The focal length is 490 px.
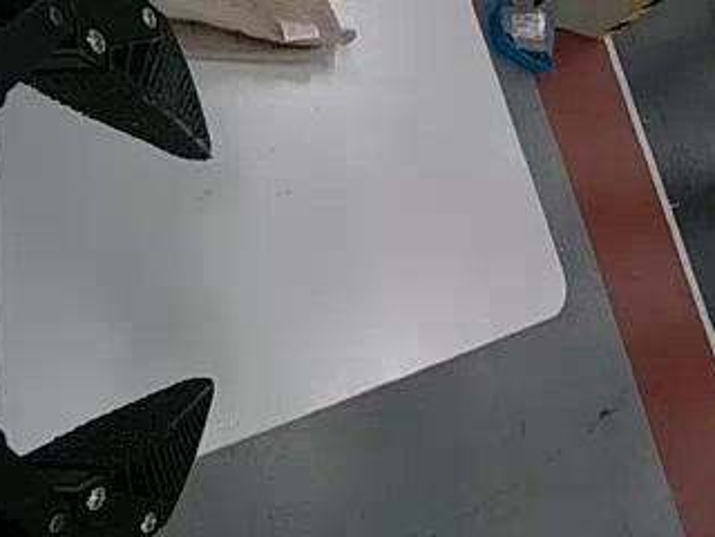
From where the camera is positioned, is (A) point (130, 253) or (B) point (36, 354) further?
(A) point (130, 253)

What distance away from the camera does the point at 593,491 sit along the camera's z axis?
1603 mm

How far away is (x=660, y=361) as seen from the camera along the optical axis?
2038mm

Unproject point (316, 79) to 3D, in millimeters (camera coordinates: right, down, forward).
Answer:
(-30, -138, 357)

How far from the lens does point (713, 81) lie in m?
3.555

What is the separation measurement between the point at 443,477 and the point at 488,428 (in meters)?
0.219

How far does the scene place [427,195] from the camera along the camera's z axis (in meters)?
0.387

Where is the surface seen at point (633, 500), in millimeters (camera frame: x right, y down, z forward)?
(1022, 859, 1709)

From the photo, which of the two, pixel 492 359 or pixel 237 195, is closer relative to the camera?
pixel 237 195

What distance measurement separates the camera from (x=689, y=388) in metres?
2.124

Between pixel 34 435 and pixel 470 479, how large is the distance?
1325mm

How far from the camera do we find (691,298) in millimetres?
2369

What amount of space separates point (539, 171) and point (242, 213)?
1.849 m

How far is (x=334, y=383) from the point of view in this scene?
0.995 ft

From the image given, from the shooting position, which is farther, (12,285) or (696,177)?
(696,177)

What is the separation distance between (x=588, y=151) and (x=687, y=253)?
0.886m

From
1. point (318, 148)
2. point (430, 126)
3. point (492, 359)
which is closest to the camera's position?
point (318, 148)

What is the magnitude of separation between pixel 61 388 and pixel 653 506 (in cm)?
216.7

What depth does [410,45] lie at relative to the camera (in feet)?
1.384

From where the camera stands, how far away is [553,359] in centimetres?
166.2

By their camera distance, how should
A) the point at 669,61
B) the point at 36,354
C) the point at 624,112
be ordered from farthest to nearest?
1. the point at 669,61
2. the point at 624,112
3. the point at 36,354

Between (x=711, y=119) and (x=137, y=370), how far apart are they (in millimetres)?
4195

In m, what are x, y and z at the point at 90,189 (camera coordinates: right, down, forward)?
(-0.136, -0.041, 0.259)
